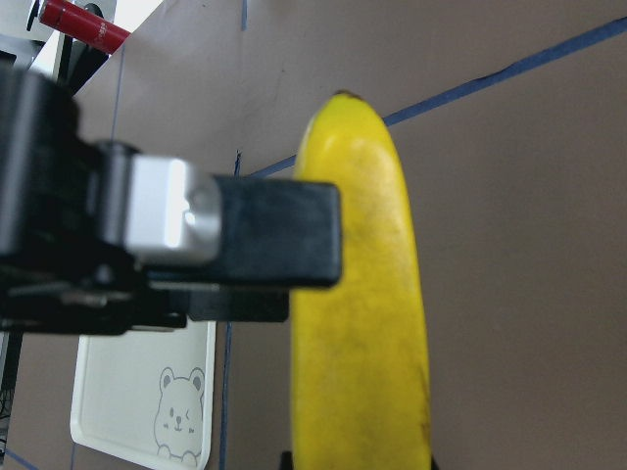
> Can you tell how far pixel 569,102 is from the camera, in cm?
approximately 27.6 centimeters
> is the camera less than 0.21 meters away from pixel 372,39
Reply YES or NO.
NO
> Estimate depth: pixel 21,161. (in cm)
approximately 6.4 centimeters
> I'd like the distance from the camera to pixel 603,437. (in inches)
approximately 9.2 inches
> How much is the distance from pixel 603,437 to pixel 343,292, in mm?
approximately 209 millimeters
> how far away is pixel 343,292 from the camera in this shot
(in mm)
approximately 111 millimeters
